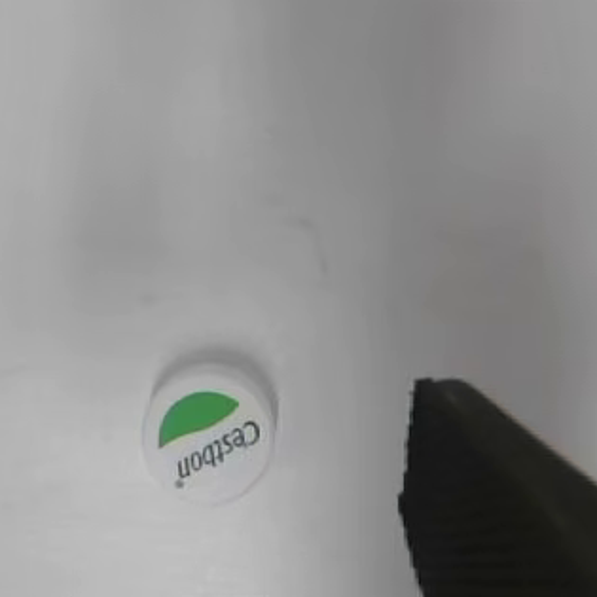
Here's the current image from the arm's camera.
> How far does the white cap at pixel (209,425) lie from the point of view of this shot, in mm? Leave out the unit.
200
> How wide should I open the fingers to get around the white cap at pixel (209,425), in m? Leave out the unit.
0.028
